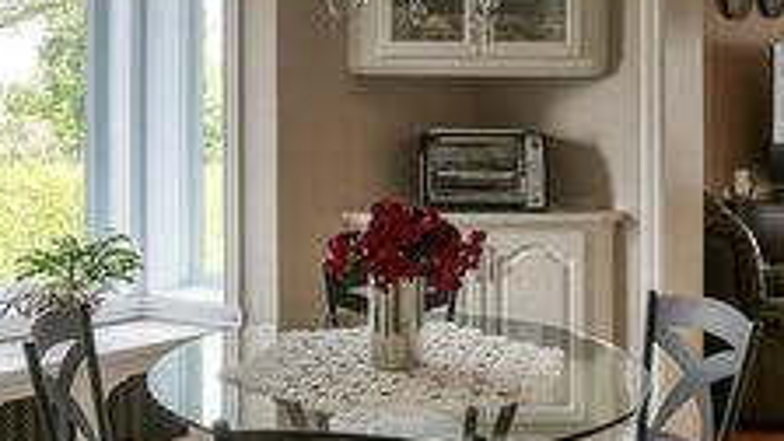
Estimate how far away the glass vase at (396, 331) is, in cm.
224.8
